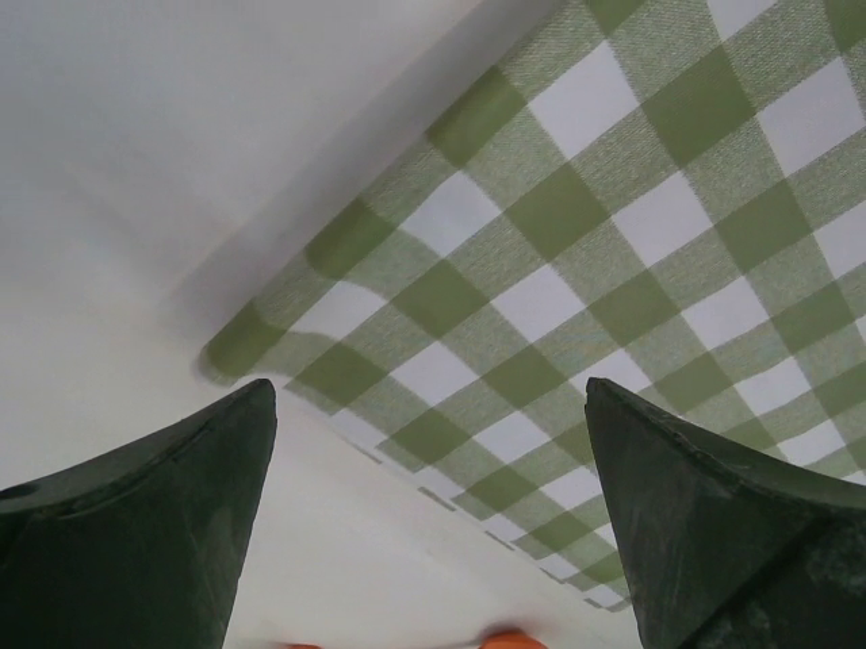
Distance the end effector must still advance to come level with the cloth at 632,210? 5.3 centimetres
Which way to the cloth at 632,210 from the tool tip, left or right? Right
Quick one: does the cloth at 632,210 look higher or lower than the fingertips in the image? Higher
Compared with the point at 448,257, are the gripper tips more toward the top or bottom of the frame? Bottom
